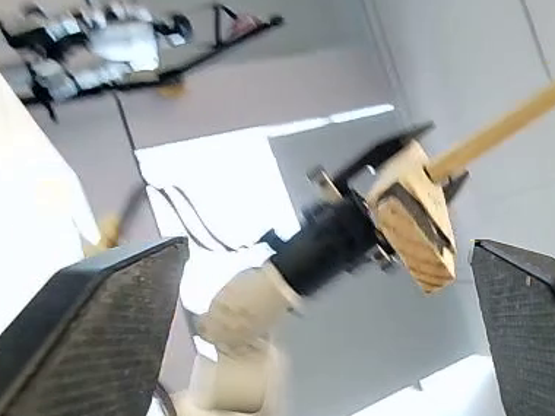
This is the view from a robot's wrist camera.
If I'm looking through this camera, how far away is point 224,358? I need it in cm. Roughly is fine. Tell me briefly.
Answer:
Roughly 33 cm.
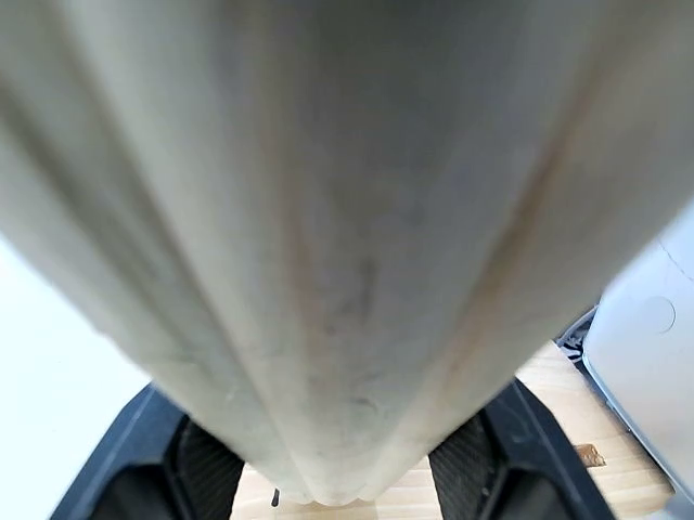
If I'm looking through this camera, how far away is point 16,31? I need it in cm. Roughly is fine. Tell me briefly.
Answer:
Roughly 8 cm.
